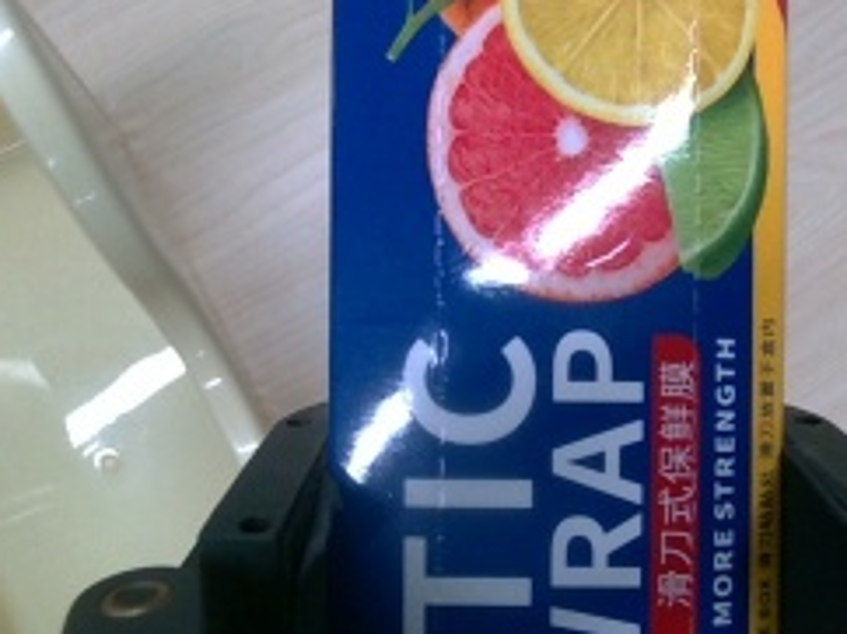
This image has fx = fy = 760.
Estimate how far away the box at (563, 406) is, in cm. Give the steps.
True span ≈ 5.1 cm
Opposite edges: (333, 404), (778, 408)
Apparent span = √((778 − 333)² + (408 − 404)²) = 445 px
Distance from the camera = focal length × true span ÷ apparent span = 760 × 5.1 ÷ 445 = 8.7 cm
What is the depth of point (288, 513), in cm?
7.5
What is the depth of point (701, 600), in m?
0.086
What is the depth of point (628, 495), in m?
0.086
